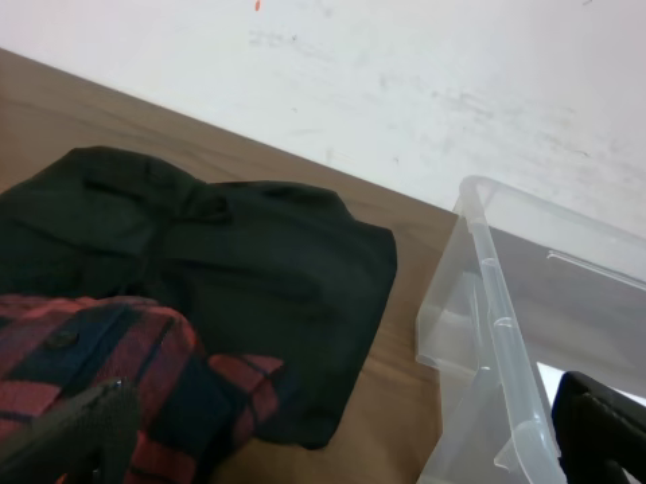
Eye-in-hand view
Moving the gripper left: does that take it toward the red plaid shirt located at (6, 354)?
A. No B. Yes
B. Yes
Horizontally, relative to the container located at (559, 296), is the red plaid shirt located at (6, 354) left or right in the picture?
A. right B. left
B. left
which direction in depth does the container located at (559, 296) travel to get to the red plaid shirt located at (6, 354): farther from the camera or closer to it?
A. closer B. farther
A. closer
